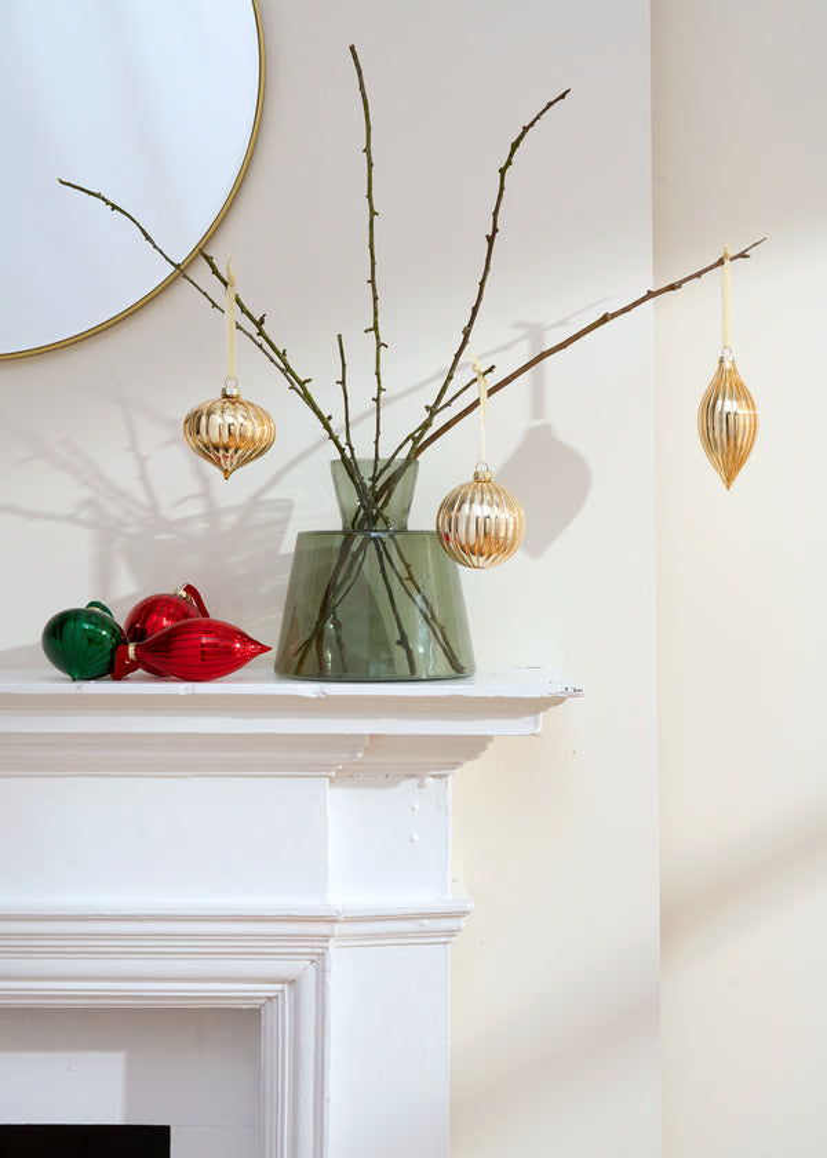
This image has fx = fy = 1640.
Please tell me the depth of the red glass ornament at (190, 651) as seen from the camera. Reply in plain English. It's roughly 1.44 meters from the lens.
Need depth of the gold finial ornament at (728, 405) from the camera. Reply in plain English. It's roughly 1.54 meters from the lens.
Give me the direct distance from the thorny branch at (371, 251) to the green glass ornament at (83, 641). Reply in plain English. roughly 0.43 meters
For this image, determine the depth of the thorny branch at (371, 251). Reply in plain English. Approximately 1.48 meters.
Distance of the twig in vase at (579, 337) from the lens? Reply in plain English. 1.52 meters.
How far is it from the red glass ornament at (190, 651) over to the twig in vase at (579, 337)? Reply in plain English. About 0.46 meters.
